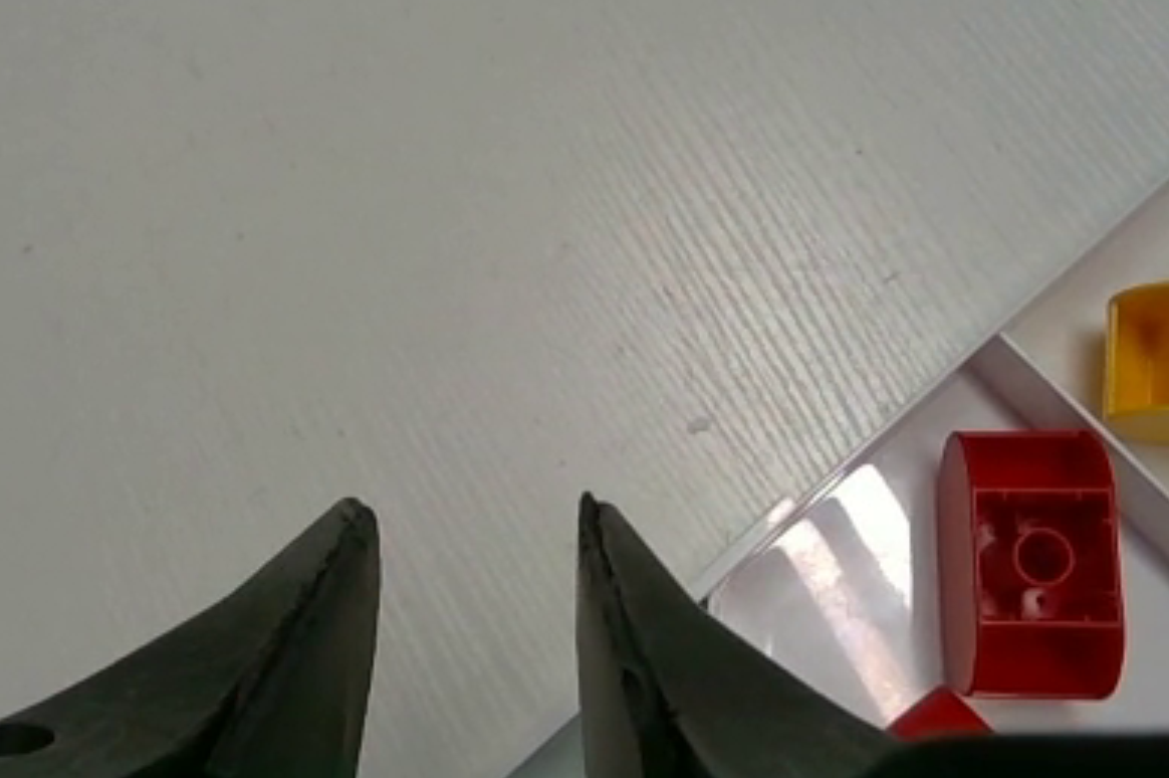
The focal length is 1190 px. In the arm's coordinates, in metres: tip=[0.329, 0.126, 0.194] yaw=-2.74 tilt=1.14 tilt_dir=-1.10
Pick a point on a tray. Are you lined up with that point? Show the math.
Tray: at (830, 589)
Where the gripper would land if it went straight down: (594, 619)
Offset right in the picture ≈ 0.062 m
Offset up in the picture ≈ 0.008 m
Picture right, in the arm's axes = (cos(yaw), sin(yaw)) = (cos(-2.74), sin(-2.74)) = (-0.920, -0.391)
Picture up, in the arm's axes = (-sin(yaw), cos(yaw)) = (0.391, -0.920)
Move = offset right * picture right + offset up * picture up = 0.062 * (-0.920, -0.391) + 0.008 * (0.391, -0.920) = (-0.054, -0.032) m
Goal = tip + move = (0.329, 0.126) + (-0.054, -0.032) = (0.275, 0.094) m
Distance to move = sqrt((-0.054)^2 + (-0.032)^2) = 0.063 m
Lined up (within 0.02 m)? 0.063 >= 0.02, so no
